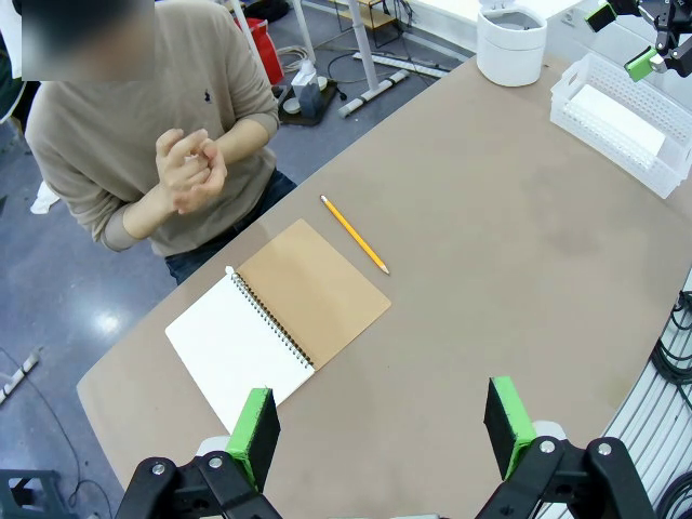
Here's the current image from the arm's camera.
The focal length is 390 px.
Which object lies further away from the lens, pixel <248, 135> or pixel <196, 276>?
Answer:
That would be pixel <248, 135>.
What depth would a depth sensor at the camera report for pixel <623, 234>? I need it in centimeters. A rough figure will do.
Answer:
That's 51 cm.
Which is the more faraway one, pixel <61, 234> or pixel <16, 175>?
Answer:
Pixel <16, 175>, I'd say.
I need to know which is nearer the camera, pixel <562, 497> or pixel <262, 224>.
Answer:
Pixel <562, 497>, it seems.
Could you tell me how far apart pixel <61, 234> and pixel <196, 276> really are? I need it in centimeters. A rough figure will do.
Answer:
Best guess: 206 cm.
